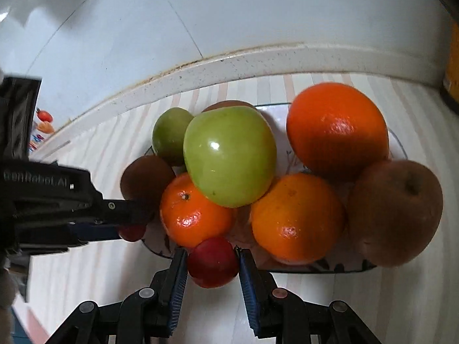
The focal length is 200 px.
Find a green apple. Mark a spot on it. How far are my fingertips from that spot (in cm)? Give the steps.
Where the fingertips would meet: pixel (214, 258), depth ≈ 12.9 cm
Green apple: pixel (229, 149), depth ≈ 9.5 cm
Ahead = object depth − fingertip depth = 9.5 − 12.9 = -3.4 cm
Right of the fingertips ≈ 0.7 cm
Down from the fingertips ≈ -6.2 cm
Total distance = √(ahead² + right² + down²) = √((-3.4)² + 0.7² + (-6.2)²) = 7.1 cm
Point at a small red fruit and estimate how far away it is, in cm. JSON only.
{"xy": [212, 263], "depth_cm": 10.5}
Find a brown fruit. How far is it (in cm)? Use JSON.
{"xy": [147, 177], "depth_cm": 16.5}
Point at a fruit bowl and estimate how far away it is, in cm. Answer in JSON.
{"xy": [342, 258], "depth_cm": 11.5}
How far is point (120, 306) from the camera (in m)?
0.065
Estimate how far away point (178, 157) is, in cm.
18.1
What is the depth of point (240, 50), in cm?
21.8
